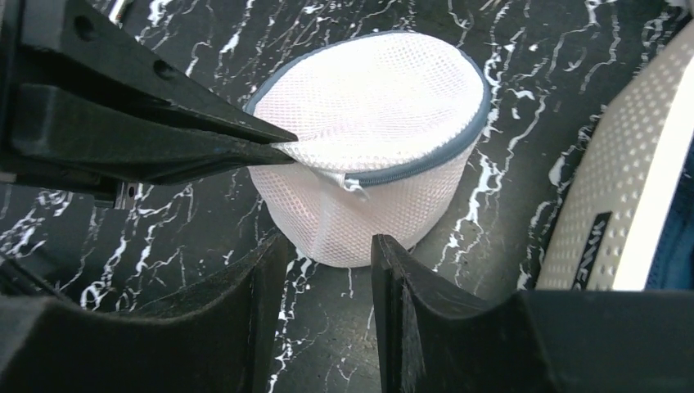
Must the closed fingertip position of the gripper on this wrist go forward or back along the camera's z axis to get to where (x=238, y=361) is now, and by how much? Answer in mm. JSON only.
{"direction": "back", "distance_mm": 76}

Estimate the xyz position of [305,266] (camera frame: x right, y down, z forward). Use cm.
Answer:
(-4.0, 6.4, 34.4)

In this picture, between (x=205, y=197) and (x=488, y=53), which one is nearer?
(x=488, y=53)

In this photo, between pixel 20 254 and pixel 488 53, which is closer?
pixel 488 53

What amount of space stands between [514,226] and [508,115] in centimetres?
10.3

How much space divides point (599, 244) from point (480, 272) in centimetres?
12.3

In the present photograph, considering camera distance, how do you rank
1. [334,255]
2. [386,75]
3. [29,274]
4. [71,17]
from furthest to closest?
[29,274] > [334,255] > [386,75] > [71,17]

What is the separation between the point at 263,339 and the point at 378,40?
204 mm

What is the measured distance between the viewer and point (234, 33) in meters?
0.41

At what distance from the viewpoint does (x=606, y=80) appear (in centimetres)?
31.2

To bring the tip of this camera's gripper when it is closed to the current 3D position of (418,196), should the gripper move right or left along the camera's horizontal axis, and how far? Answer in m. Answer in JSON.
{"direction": "right", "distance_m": 0.053}

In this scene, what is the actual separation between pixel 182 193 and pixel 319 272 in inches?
7.03

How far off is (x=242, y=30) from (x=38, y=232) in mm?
346

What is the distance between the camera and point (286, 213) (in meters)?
0.24

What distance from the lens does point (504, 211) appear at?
1.026 feet

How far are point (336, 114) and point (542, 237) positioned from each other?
8.33 inches

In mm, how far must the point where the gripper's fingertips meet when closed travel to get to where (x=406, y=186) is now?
79

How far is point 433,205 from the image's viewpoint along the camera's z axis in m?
0.24

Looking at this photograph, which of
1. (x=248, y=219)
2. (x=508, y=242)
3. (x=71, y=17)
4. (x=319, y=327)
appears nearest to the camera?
(x=71, y=17)

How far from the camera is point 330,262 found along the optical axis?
282mm

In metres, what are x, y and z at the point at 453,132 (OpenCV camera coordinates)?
(0.056, -0.036, 0.186)

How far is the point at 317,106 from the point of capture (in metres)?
0.22

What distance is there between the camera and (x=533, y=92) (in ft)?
1.06

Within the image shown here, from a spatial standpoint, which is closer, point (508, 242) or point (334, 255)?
point (334, 255)

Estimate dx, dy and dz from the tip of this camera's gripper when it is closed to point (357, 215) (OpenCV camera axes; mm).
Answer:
(15, -7, 86)

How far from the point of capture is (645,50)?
12.18 inches

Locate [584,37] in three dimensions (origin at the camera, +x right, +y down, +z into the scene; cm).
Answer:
(21.8, -15.0, 32.3)
